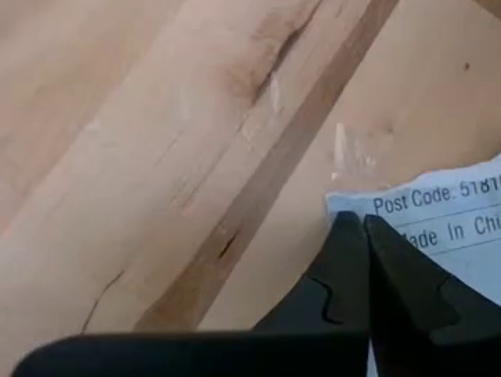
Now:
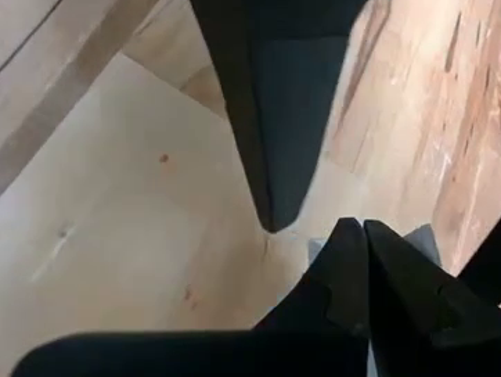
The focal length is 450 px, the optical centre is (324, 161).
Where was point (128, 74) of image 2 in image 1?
out of view
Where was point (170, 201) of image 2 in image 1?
[474, 107]
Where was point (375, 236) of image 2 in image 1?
on the gripper
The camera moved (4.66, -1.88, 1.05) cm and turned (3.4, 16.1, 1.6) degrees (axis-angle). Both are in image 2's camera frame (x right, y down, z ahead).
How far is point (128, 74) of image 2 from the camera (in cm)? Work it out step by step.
Same point in image 1: out of view, so can't triangulate
Depth by eye ≈ 12.4 cm
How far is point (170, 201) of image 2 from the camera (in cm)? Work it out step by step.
Same point in image 1: (474, 107)
Lens distortion: small
Corrected for the turn = (474, 107) rotated by (-3.4, -16.1, -1.6) degrees = (341, 134)
Parallax in x = 341 − 170 = 171 px
Pixels from centre = 341 − 324 = 17 px
Depth = (focal length × move right − pixels from centre × move ahead) ÷ parallax = (450 × 4.66 − 17 × 1.05) ÷ 171 = (2097 − 17.85) ÷ 171 = 2079.15 ÷ 171 = 12.2 cm
